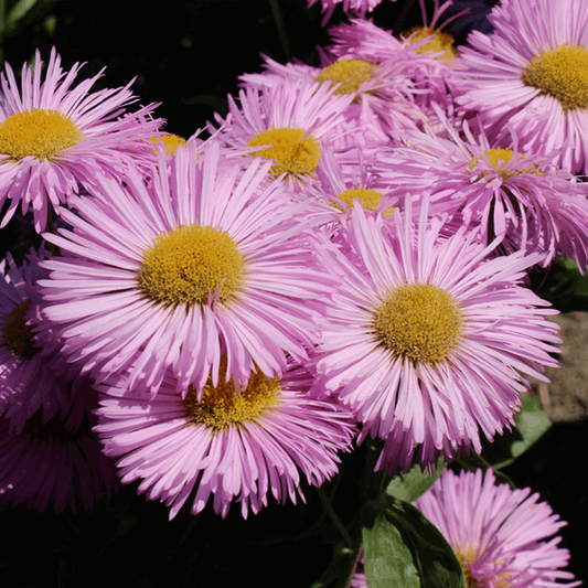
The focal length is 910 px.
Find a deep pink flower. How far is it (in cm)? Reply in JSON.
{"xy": [224, 441], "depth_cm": 15.5}
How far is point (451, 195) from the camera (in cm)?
17.9
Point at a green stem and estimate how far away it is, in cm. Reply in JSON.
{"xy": [334, 517], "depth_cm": 19.4}
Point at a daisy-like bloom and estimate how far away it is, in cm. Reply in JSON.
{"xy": [185, 274], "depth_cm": 15.7}
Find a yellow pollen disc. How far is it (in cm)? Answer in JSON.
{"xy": [191, 266], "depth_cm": 15.6}
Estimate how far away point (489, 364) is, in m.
0.158
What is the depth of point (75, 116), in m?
0.185
